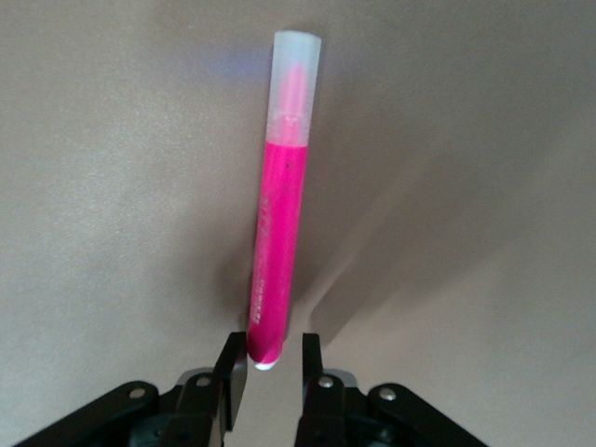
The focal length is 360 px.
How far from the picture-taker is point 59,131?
12.5 cm

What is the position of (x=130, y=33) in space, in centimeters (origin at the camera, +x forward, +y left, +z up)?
(11.7, 5.5, 6.3)

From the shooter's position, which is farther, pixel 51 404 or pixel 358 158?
pixel 51 404

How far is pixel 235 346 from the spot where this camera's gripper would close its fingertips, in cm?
2.7

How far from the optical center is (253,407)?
176 millimetres

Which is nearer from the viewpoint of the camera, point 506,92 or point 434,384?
point 506,92

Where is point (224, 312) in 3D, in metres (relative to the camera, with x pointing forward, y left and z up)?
(0.156, 0.033, -0.038)

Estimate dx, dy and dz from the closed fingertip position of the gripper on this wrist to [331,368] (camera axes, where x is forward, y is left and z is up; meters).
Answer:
(0.008, -0.026, -0.009)

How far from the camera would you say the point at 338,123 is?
13.3 cm

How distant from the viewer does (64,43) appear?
116 millimetres

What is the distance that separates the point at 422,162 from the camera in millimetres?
142

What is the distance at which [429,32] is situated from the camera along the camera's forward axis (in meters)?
0.125

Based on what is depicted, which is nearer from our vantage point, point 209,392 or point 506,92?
point 209,392

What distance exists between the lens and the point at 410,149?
0.139 meters

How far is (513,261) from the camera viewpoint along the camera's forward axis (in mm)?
161

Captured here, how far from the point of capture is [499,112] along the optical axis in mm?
137

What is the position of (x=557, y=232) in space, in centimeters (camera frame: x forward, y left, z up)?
(15.8, -11.4, -0.3)

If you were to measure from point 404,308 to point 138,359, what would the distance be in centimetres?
12.2

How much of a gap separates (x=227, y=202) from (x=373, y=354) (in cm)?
10.0

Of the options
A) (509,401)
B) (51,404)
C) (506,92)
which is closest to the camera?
(506,92)

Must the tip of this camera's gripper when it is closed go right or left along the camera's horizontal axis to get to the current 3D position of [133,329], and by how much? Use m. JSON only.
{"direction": "left", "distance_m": 0.061}

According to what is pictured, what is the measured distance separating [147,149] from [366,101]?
0.267ft

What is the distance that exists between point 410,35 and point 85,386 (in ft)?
0.654

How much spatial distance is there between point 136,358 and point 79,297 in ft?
0.121

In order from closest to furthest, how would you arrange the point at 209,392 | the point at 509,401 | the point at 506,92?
the point at 209,392
the point at 506,92
the point at 509,401

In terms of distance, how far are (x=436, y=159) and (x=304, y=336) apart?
0.297 feet

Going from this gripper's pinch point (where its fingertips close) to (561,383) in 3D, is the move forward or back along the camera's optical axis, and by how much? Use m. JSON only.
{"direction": "forward", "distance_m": 0.027}
